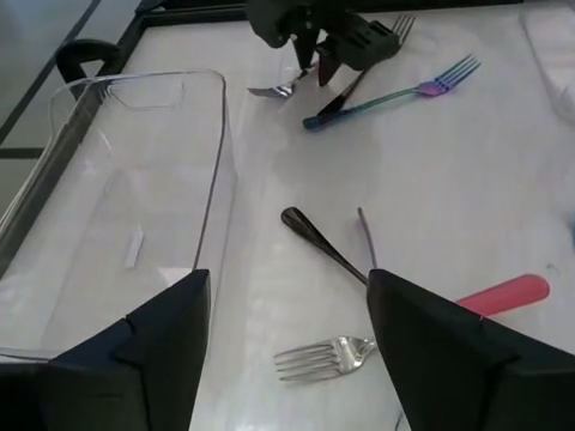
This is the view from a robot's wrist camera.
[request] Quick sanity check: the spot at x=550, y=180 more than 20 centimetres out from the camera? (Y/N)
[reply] Y.
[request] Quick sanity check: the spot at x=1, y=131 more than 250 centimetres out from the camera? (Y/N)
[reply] N.
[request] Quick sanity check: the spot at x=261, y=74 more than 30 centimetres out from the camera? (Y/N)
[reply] Y.
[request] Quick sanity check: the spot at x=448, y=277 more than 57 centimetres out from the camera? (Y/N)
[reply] N.
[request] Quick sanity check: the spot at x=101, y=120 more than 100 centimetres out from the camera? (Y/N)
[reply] N.
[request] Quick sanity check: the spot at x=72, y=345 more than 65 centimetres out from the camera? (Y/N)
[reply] N.
